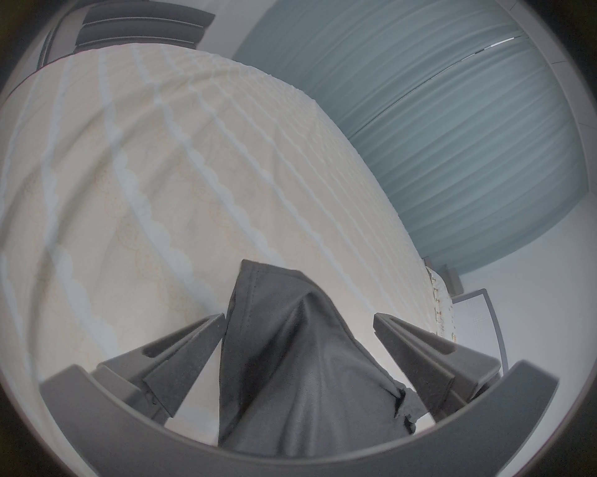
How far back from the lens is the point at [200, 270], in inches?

4.4 in

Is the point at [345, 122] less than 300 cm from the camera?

yep

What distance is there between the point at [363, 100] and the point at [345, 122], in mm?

227 mm

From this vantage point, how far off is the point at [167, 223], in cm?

10.6 cm

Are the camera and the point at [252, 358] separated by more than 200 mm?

nope

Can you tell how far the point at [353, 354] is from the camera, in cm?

17.8 cm

